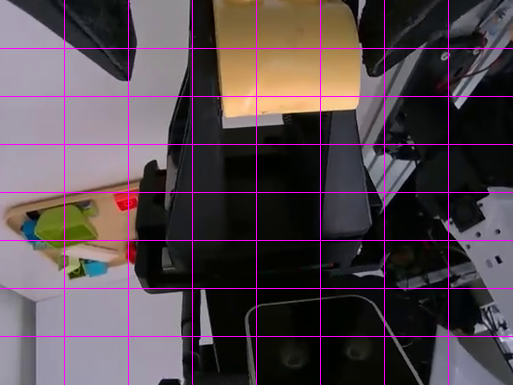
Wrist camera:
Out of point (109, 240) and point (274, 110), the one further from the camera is point (109, 240).
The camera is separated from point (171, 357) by 72.8 centimetres.
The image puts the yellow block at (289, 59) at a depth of 8.0 centimetres.
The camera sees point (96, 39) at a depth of 7.1 centimetres.
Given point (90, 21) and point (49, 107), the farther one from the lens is point (49, 107).
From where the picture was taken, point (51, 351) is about 73.8 centimetres away.
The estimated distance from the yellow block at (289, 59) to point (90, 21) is 4.0 centimetres.
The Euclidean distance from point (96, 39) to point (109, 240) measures 63.3 centimetres.
